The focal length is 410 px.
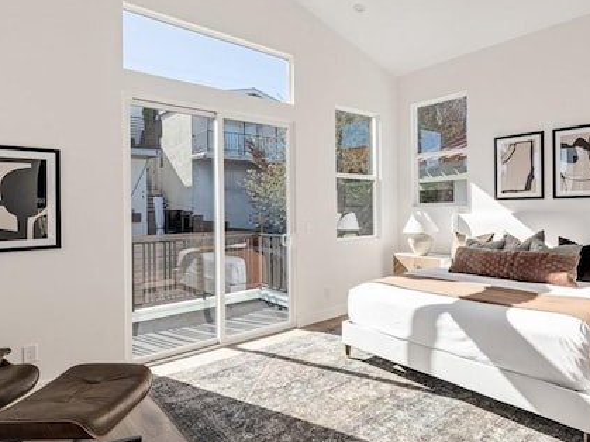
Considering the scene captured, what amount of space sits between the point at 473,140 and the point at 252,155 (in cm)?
264

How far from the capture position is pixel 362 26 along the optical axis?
4.73 meters

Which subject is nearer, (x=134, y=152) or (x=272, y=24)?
(x=134, y=152)

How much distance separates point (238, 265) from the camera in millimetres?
4312

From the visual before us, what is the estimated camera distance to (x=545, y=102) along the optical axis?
4.14 meters

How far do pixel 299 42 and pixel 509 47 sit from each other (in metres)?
2.37

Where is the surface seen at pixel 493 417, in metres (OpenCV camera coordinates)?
(1.27, 1.25, 2.52)

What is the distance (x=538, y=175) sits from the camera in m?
4.19

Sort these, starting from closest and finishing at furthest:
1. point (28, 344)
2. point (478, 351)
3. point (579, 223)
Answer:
point (478, 351) < point (28, 344) < point (579, 223)

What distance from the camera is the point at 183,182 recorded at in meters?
3.95

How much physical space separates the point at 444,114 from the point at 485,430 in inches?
155

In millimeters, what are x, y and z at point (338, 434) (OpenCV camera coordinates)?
(269, 1269, 2452)

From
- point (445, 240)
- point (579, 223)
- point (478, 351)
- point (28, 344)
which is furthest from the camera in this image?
point (445, 240)

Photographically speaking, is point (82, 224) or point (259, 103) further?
point (259, 103)

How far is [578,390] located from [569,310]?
470 mm

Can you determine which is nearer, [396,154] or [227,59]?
[227,59]

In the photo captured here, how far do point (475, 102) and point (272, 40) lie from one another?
247 cm

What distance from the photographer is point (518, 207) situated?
4.38 metres

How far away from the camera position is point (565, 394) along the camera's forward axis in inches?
85.7

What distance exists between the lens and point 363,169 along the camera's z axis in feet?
17.7

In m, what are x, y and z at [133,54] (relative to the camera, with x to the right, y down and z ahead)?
(-1.35, -1.42, 3.64)

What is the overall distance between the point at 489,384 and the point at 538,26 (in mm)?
3713

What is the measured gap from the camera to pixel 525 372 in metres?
2.35
